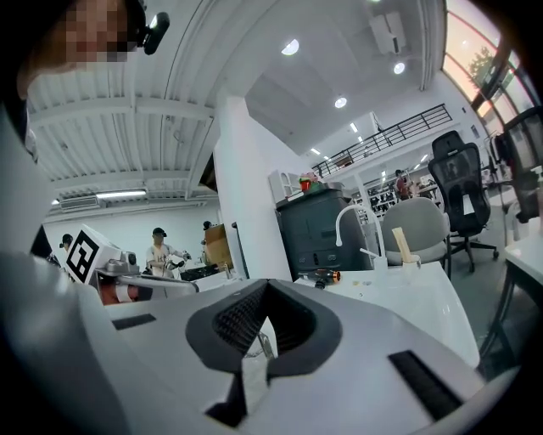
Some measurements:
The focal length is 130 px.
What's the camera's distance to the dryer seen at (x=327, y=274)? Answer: 58.9 cm.
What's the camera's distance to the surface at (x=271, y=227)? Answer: 97.5 cm.
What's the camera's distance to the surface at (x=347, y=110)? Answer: 393.0 cm.
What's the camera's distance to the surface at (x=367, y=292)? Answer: 41.2 cm.
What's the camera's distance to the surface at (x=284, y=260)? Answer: 96.8 cm.
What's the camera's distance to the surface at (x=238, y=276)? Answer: 109.9 cm.
